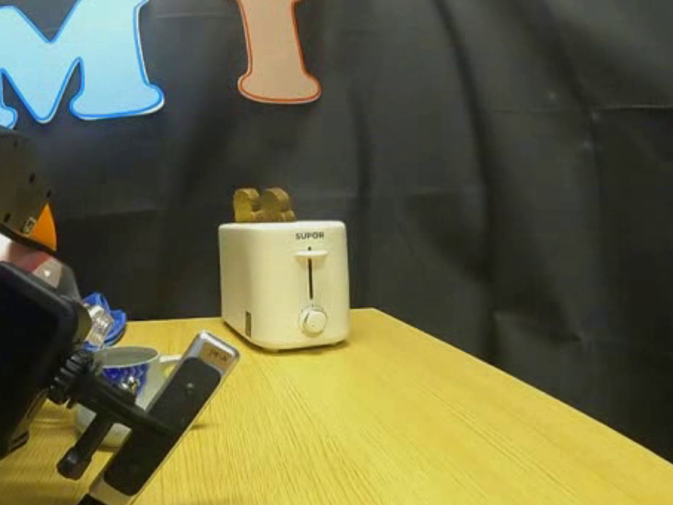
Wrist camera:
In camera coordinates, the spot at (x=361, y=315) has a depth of 77.1 centimeters.
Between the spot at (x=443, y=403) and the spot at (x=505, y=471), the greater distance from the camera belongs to the spot at (x=443, y=403).
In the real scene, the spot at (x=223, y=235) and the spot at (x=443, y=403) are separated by 40.3 centimeters, point to point.
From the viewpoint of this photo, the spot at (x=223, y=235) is 65.9 centimeters away.
